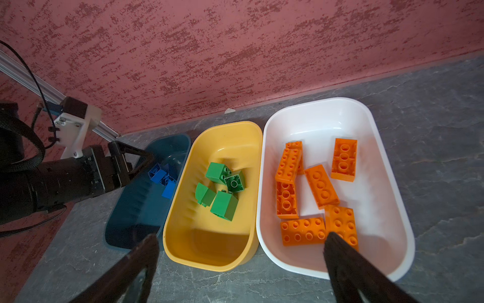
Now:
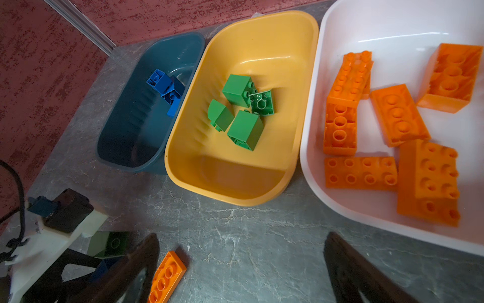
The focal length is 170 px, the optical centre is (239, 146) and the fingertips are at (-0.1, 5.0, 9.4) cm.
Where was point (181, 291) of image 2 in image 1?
out of view
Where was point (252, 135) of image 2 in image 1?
[229, 209]
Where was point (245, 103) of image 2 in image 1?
[223, 182]
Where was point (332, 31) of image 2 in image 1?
[274, 129]
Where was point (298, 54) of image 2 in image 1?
[257, 143]
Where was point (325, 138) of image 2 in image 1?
[277, 208]
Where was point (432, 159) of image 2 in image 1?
[338, 218]
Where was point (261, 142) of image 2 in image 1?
[237, 212]
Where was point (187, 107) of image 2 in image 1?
[179, 192]
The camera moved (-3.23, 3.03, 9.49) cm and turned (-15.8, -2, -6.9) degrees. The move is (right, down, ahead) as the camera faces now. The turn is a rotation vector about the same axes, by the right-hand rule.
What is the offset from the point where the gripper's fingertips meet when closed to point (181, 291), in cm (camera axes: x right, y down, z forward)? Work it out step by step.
In image 1: out of view, so can't triangulate
Depth by eye ~ 21.4 cm
Right of the camera ~ -7.2 cm
Down from the camera ~ 17.0 cm
Offset = (right, down, depth) - fingertips = (-7.2, 17.0, 21.4) - (-0.1, 5.0, 9.4) = (-7.1, 12.0, 12.0) cm
Between the fingers? no
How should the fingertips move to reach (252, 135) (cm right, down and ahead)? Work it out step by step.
In image 1: (229, 209)
Lens distortion: small, but non-square pixels can throw off triangulation
Depth by eye ~ 22.5 cm
Right of the camera = (x - centre x) * depth / focal length = (252 - 239) * 22.5 / 170 = 1.7 cm
Down from the camera = (y - centre y) * depth / focal length = (135 - 146) * 22.5 / 170 = -1.5 cm
Offset = (right, down, depth) - fingertips = (1.7, -1.5, 22.5) - (-0.1, 5.0, 9.4) = (1.8, -6.5, 13.1) cm
Between the fingers? no
